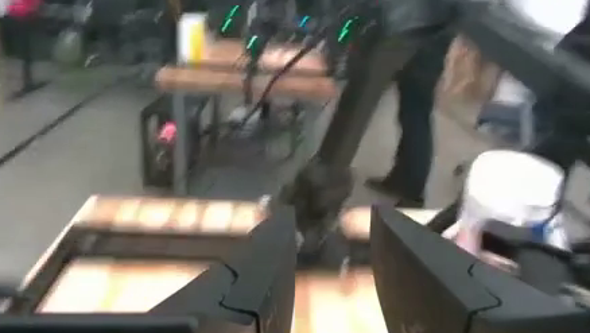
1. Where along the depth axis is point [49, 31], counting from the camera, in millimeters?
Point [49, 31] sits about 4449 mm away.
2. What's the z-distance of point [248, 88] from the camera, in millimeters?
Estimated at 1812 mm.
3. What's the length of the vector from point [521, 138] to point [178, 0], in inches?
About 132.4 in.
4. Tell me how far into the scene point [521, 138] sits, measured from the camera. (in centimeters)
Point [521, 138] sits about 253.8 cm away.
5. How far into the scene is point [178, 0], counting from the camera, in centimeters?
The camera is 424.8 cm from point [178, 0].
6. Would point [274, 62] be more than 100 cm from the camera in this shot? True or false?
true
